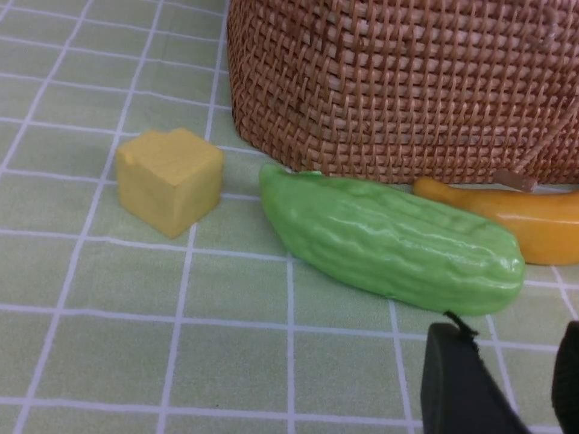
(1) Range to the gourd at <395, 247>? No need to be exact.
Solution: I'd say 0.23 m.
(2) distance camera the point at <233, 113>
No need to be exact.
Solution: About 0.32 m.
(3) I want to know how far the point at <503, 344> is from the camera. No need to be exact.
Solution: Depth: 0.25 m.
(4) In this photo, does the point at <418, 78> lie less than 0.1 m from the point the shot was taken from?
Solution: No.
(5) Depth of the point at <476, 55> from the viewer? No need to be exact.
Solution: About 0.26 m from the camera.
(6) Find the depth of the point at <89, 175>. No need to be exact.
Solution: Approximately 0.28 m.
(7) Give me the range from the camera to the point at <129, 169>. No need to be exact.
Solution: It's about 0.24 m away.
(8) what is distance between the point at <418, 78> and the gourd at <395, 247>
No need to be exact.
Solution: Approximately 0.09 m.
